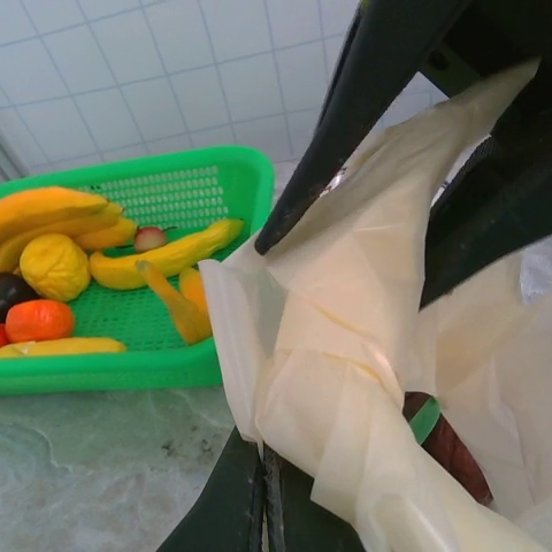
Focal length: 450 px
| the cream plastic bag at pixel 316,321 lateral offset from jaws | Right: 1.1 cm |
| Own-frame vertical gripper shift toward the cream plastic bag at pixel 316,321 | Up |
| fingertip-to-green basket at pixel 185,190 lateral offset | Left: 8.2 cm |
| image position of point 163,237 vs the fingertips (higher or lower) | Higher |
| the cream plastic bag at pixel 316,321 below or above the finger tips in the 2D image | Above |
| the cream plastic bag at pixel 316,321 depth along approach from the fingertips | 1.0 cm |
